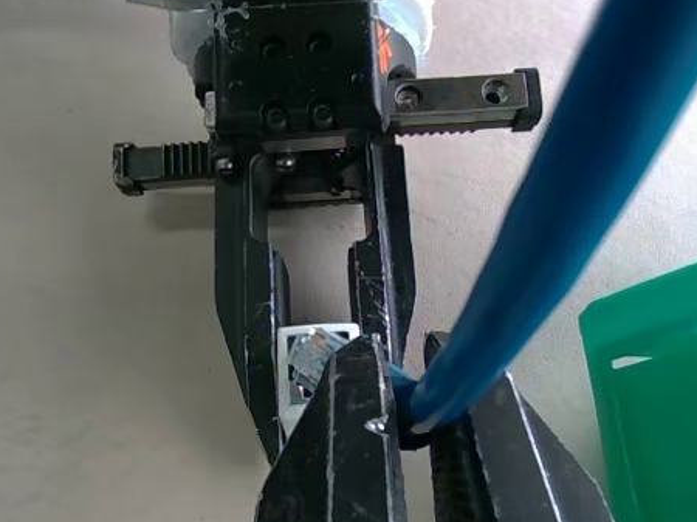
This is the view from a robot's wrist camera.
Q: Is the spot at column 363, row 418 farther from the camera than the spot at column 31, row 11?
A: no
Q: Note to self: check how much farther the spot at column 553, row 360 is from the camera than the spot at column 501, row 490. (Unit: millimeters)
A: approximately 100 mm
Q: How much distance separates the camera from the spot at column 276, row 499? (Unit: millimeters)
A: approximately 64 mm
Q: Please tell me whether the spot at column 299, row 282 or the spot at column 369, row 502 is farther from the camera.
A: the spot at column 299, row 282
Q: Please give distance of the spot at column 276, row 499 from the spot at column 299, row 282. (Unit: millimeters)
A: approximately 112 mm
